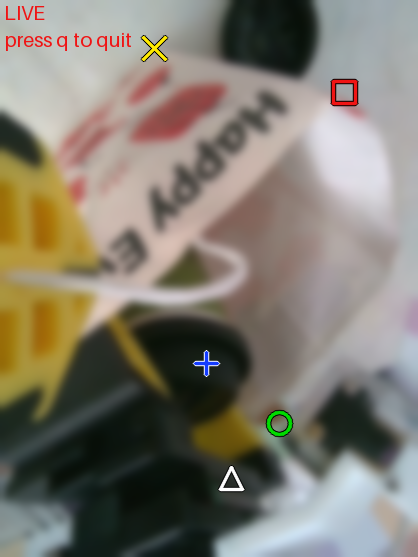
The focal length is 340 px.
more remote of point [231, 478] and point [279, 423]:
point [279, 423]
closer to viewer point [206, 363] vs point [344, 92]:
point [206, 363]
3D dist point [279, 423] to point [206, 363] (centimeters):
41.9
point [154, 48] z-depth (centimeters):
31.3
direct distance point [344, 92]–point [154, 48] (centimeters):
22.5
